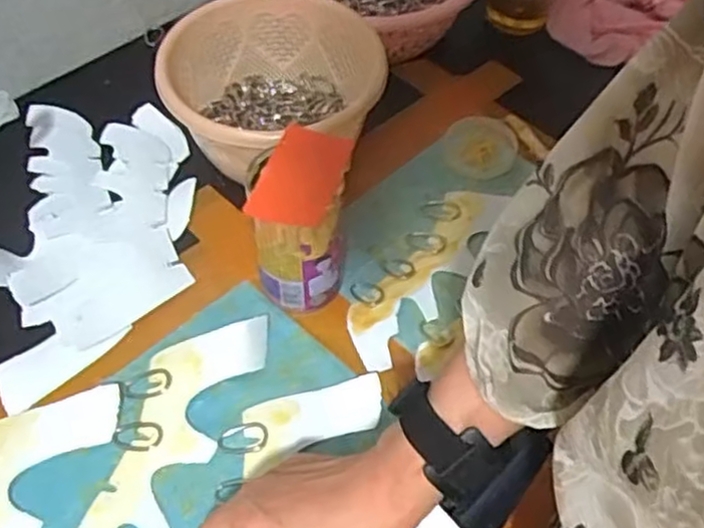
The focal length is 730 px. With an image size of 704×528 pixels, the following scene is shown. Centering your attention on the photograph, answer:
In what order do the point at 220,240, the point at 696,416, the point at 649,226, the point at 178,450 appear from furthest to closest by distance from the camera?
the point at 220,240
the point at 178,450
the point at 649,226
the point at 696,416

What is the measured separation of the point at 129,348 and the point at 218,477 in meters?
0.117

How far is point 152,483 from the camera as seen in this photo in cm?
48.2

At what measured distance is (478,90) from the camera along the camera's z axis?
69.7 centimetres

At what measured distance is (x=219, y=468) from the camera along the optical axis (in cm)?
48.8

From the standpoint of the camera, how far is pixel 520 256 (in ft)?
1.130

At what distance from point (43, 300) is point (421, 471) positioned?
0.324 m

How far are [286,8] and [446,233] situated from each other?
0.775ft

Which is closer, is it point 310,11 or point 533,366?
point 533,366

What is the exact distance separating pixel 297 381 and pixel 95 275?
174 mm

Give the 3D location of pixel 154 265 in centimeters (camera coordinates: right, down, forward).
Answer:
(-15.1, 0.1, 56.9)

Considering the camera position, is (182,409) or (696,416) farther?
(182,409)

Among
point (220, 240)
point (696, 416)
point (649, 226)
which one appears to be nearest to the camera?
point (696, 416)

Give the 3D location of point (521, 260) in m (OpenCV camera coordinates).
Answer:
(0.082, -0.002, 0.346)

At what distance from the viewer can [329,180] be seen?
0.472 metres

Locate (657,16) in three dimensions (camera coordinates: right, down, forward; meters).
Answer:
(0.318, -0.257, 0.729)

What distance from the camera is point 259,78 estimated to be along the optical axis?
2.149 feet

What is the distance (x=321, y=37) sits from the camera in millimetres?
638

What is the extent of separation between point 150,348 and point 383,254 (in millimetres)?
190

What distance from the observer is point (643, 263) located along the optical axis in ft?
1.072

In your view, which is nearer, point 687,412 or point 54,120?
point 687,412

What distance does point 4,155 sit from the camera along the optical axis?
2.005 feet

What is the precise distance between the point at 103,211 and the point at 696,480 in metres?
0.498
